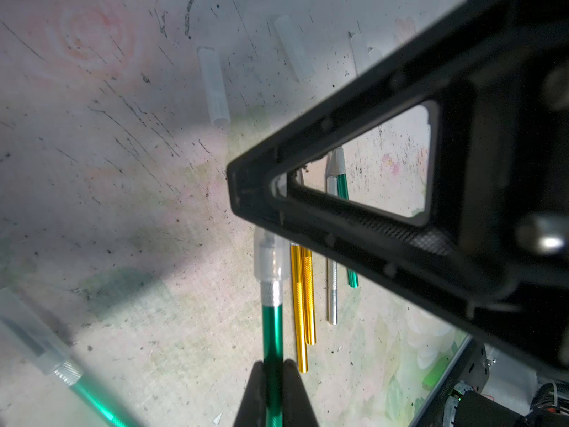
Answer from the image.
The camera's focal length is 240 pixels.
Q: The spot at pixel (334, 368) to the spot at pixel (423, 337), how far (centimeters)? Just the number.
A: 14
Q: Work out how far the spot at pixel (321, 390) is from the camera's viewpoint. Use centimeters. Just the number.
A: 20
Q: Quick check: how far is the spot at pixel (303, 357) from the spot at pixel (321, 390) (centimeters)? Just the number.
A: 4
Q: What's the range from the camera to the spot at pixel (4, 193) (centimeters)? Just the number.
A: 10
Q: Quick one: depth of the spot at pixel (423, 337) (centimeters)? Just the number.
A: 28
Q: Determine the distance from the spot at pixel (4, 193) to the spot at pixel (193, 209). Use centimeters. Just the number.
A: 8
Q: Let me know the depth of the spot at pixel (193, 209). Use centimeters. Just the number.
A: 14
